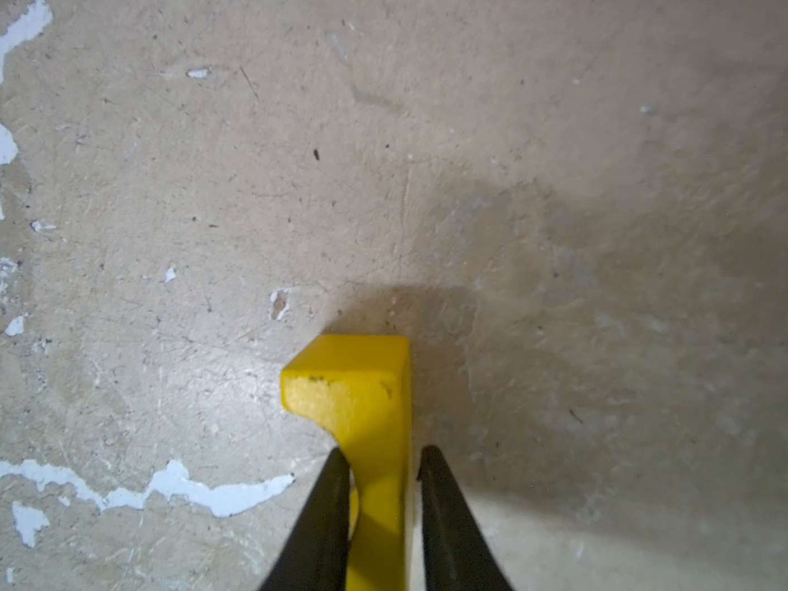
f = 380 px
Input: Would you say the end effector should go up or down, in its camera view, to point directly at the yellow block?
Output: up
